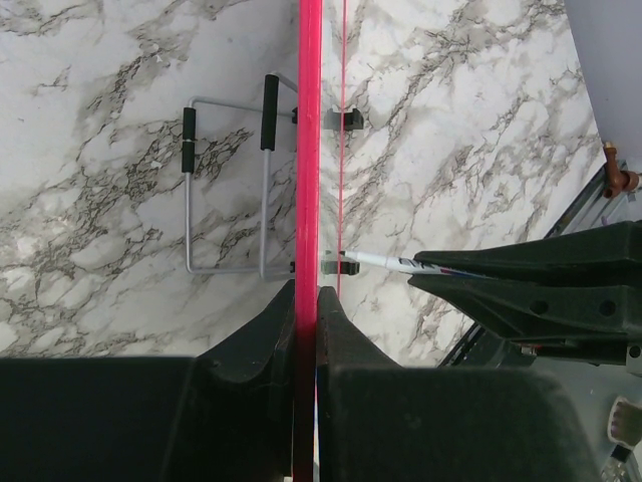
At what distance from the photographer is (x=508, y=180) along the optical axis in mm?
566

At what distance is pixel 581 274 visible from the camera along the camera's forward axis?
21.3 cm

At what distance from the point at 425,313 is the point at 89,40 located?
0.45m

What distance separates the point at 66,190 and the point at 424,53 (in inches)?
16.00

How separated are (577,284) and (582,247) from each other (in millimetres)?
26

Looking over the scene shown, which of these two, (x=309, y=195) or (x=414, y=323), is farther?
(x=414, y=323)

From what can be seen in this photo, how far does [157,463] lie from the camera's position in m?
0.03

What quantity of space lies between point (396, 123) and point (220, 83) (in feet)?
0.68

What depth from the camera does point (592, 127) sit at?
67.1cm

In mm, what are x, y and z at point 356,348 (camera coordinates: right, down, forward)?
(7, 22, 84)

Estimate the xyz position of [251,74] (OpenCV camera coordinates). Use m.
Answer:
(-0.067, -0.158, 0.363)

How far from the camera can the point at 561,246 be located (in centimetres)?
21.6

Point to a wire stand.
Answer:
(226, 180)

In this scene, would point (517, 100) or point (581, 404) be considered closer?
point (517, 100)

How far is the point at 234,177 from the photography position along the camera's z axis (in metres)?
0.36

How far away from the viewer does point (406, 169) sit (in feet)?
1.54

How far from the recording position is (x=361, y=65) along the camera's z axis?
424 mm

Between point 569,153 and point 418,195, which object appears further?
point 569,153
